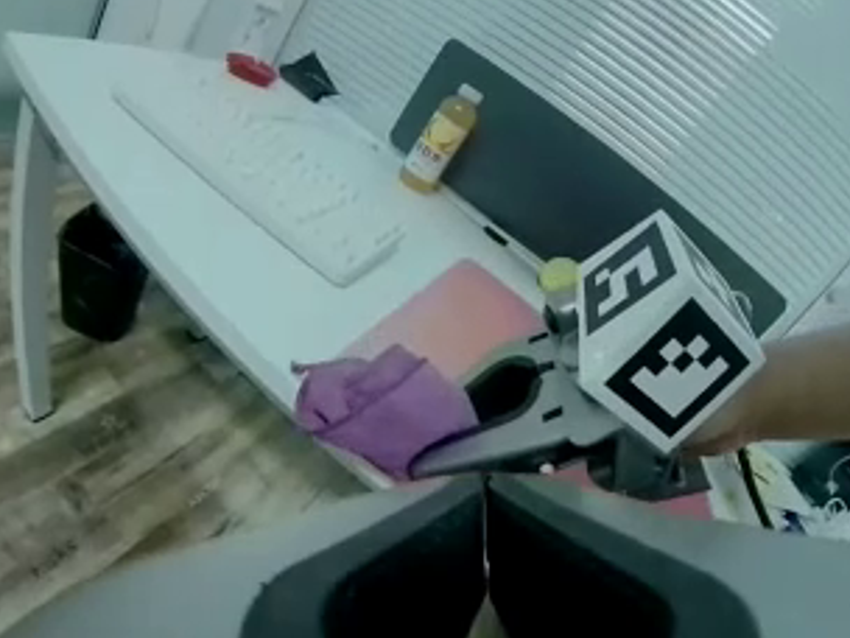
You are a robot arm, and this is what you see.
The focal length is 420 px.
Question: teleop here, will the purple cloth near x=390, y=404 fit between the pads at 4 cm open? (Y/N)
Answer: N

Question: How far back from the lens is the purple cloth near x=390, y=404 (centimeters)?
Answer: About 22.3 cm

